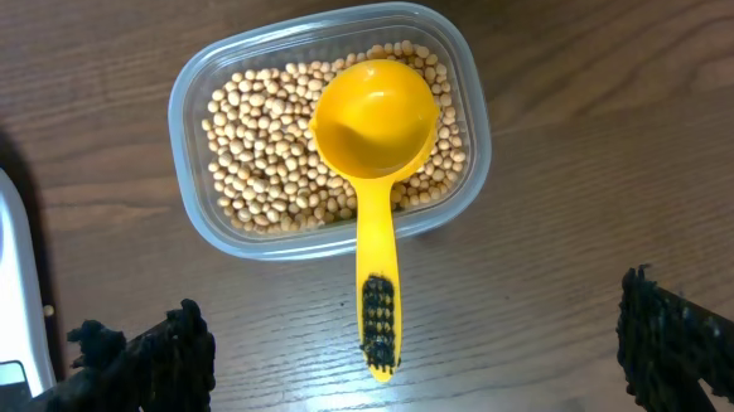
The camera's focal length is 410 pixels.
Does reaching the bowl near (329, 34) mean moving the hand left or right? Left
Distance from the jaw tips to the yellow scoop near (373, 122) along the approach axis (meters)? 0.144 meters
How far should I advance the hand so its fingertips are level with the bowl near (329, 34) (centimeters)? 15.6 centimeters
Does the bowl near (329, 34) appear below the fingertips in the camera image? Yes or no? No
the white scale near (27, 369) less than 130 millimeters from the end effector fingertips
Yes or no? No
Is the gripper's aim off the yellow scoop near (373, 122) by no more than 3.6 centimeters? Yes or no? Yes
